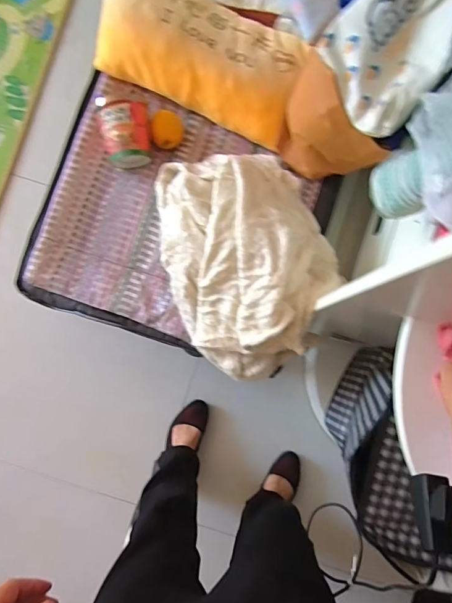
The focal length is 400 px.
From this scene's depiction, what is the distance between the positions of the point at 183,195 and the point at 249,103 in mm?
283

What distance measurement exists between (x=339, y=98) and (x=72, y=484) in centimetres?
143.9

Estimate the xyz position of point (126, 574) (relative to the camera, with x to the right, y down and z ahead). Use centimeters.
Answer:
(-15.6, 42.8, 59.2)

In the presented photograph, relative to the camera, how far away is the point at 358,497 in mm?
646

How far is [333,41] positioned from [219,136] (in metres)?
0.342

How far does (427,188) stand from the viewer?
0.516 m

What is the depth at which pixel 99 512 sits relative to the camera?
1414mm

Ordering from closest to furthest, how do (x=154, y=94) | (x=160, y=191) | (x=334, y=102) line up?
1. (x=334, y=102)
2. (x=160, y=191)
3. (x=154, y=94)

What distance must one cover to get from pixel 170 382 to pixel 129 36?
1099 millimetres

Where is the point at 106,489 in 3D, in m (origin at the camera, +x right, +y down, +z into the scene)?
(-0.446, 0.704, 1.439)

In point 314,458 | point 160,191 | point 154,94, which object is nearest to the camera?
point 160,191

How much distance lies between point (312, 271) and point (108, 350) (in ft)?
3.052

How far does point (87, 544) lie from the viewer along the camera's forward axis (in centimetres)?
137.0

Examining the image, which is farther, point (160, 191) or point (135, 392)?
point (135, 392)

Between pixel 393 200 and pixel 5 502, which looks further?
pixel 5 502

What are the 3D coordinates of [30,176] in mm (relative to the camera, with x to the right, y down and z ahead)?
(-572, -362, 1220)

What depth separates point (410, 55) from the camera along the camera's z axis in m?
0.643

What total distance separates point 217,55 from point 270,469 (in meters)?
1.002

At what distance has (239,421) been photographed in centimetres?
112.7

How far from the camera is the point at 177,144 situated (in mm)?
946

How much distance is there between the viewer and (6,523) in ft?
4.281

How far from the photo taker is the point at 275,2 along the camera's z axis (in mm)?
930
